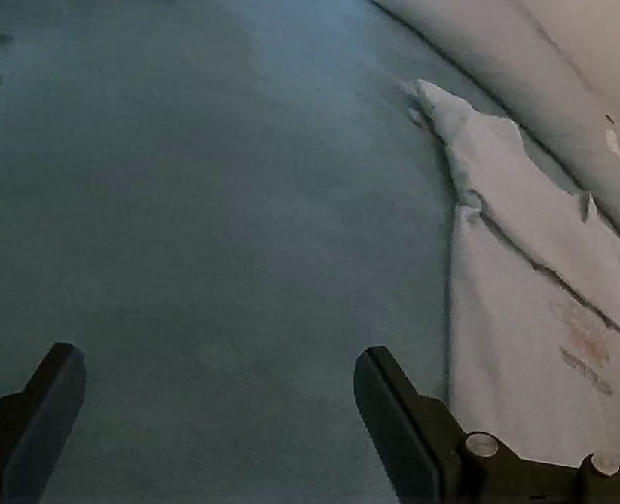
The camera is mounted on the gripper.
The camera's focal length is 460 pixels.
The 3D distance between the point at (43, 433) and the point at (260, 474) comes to 0.077 m.
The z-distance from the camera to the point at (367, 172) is 0.263 m.
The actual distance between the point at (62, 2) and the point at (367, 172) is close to 0.198 m.
